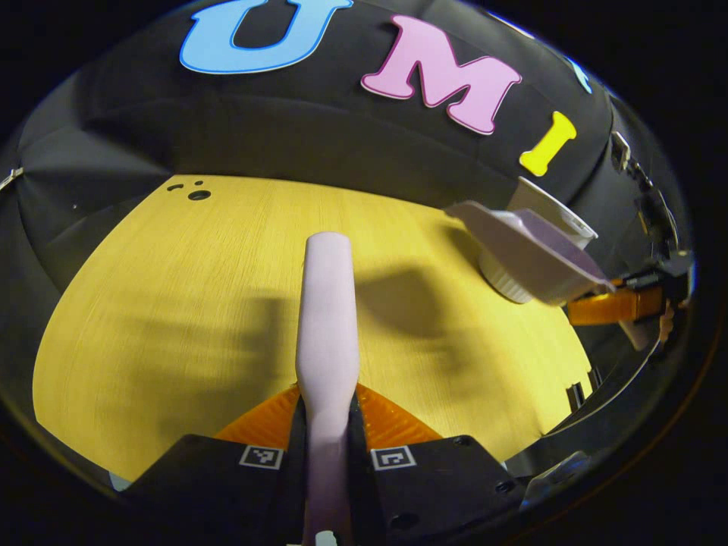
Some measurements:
Camera-to-point at <528, 325> range?
Answer: Roughly 42.1 cm
Find the depth of the point at <270, 216>.
Answer: Roughly 41.9 cm
What distance separates the point at <237, 106> from the camera?
Answer: Roughly 33.4 cm
How far does the point at <290, 235> lie from the point of view of this shot?
Answer: Roughly 39.3 cm
